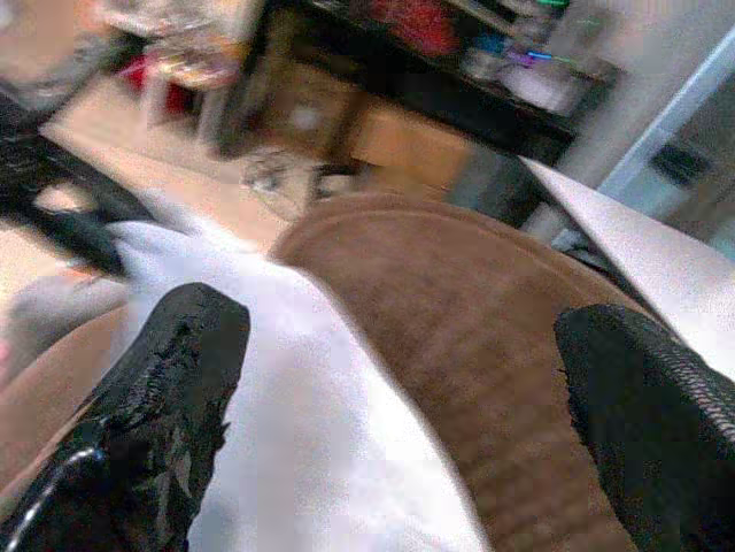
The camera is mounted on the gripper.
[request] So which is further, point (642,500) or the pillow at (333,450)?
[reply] The farther one is the pillow at (333,450).
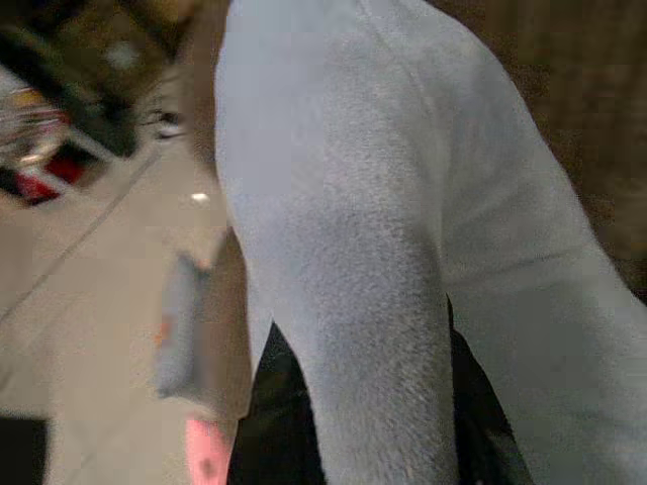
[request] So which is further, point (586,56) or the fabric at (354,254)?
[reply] The farther one is point (586,56).
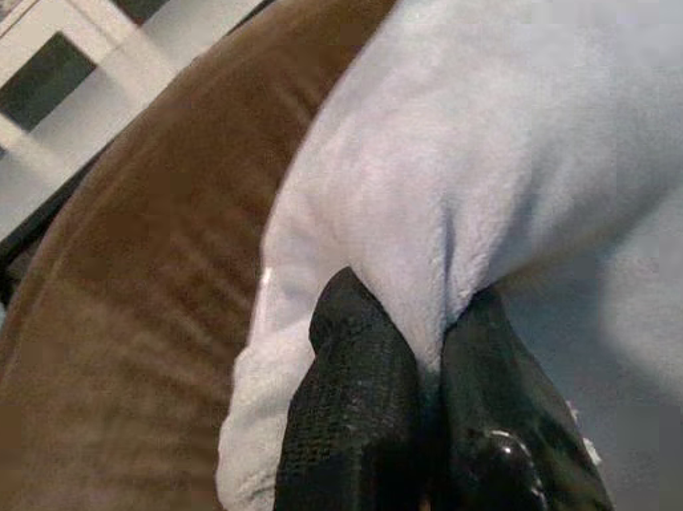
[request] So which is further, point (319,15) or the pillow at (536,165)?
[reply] The farther one is point (319,15).
